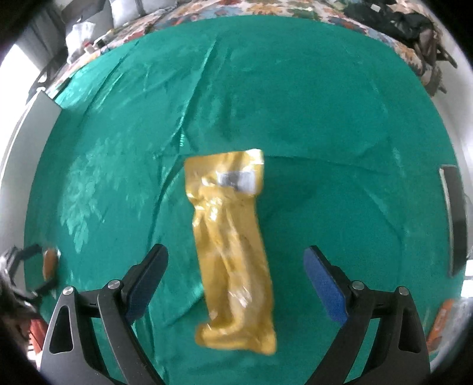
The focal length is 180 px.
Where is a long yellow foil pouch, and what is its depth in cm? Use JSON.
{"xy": [232, 246], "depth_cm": 12.4}
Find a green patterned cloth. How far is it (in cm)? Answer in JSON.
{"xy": [295, 89], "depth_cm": 17.5}
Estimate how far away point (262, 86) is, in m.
0.181
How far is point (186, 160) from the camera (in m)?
0.147
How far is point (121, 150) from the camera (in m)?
0.187
